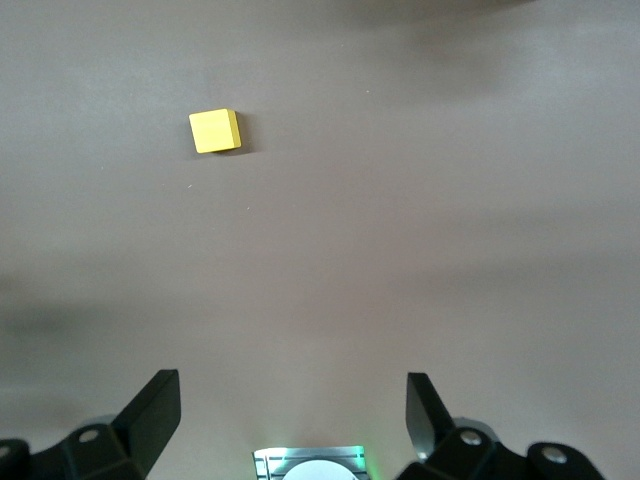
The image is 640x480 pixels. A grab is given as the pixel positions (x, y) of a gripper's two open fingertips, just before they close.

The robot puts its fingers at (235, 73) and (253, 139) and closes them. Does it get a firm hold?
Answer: No

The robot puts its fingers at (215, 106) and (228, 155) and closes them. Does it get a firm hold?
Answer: Yes

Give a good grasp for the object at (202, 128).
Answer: [[207, 99], [224, 163]]

